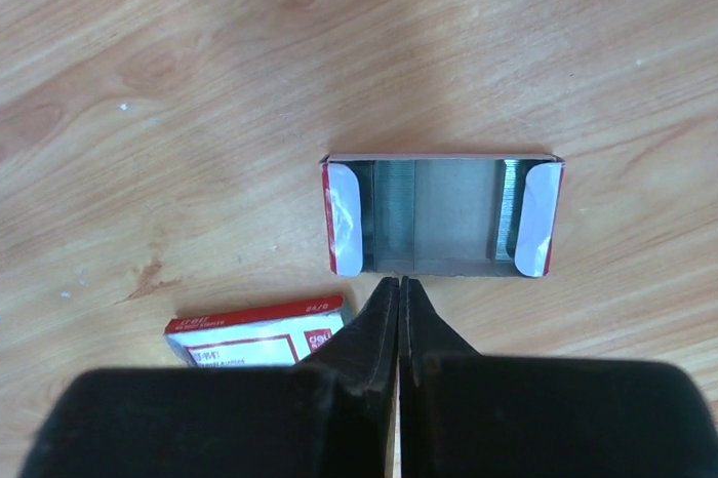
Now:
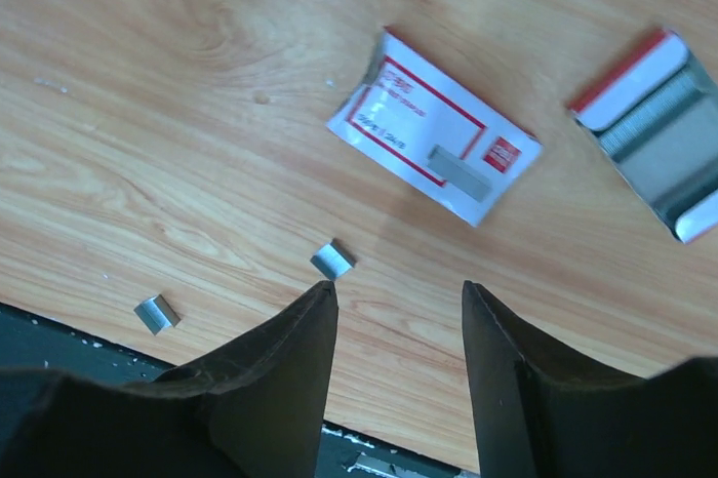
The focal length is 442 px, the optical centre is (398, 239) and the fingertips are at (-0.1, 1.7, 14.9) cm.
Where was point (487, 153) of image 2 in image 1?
[310, 346]
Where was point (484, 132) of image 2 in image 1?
[292, 338]
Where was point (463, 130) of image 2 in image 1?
[277, 348]
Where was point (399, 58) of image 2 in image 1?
[194, 342]
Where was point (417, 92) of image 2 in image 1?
[224, 351]
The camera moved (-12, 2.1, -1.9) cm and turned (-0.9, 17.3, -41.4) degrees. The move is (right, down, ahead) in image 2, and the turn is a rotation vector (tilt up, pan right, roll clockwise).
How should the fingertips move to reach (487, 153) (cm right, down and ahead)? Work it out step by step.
In image 1: (310, 346)
Lens distortion: small
With the camera's turn undone = (310, 346) rotated by (0.9, -17.3, 41.4) degrees = (114, 206)
Disparity in x = 114 − 487 = -373 px
Pixels from centre = 114 − 398 = -284 px
Depth = (focal length × move right − pixels from centre × move ahead) / disparity = (442 × (-12) − (-284) × (-1.9)) / (-373) = (-5304 − 539.6) / (-373) = -5843.6 / (-373) = 15.7 cm
Right of the camera = (x − centre x) × depth / focal length = (487 − 398) × 15.7 / 442 = 3.2 cm
Down from the camera = (y − centre y) × depth / focal length = (153 − 239) × 15.7 / 442 = -3.1 cm
From the fingertips = (right, down, depth) − fingertips = (3.2, -3.1, 15.7) − (-0.1, 1.7, 14.9) = (3.3, -4.8, 0.8) cm
Is that point where the fingertips would close? no
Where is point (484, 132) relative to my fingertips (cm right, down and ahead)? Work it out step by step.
In image 1: (292, 338)
Lens distortion: small
With the camera's turn undone = (292, 338) rotated by (0.9, -17.3, 41.4) degrees = (102, 186)
Disparity in x = 102 − 484 = -382 px
Pixels from centre = 102 − 398 = -296 px
Depth = (focal length × move right − pixels from centre × move ahead) / disparity = (442 × (-12) − (-296) × (-1.9)) / (-382) = (-5304 − 562.4) / (-382) = -5866.4 / (-382) = 15.4 cm
Right of the camera = (x − centre x) × depth / focal length = (484 − 398) × 15.4 / 442 = 3.0 cm
Down from the camera = (y − centre y) × depth / focal length = (132 − 239) × 15.4 / 442 = -3.7 cm
From the fingertips = (right, down, depth) − fingertips = (3.0, -3.7, 15.4) − (-0.1, 1.7, 14.9) = (3.1, -5.4, 0.5) cm
Is that point where the fingertips would close? no
